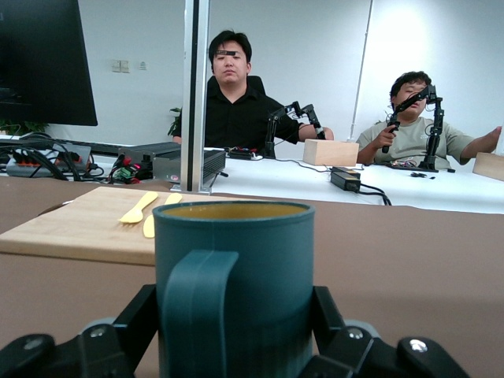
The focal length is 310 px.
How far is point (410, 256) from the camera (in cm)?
41.1
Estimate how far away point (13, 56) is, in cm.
82.0
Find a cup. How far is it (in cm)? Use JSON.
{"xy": [235, 259], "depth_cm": 10.5}
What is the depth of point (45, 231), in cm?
35.4
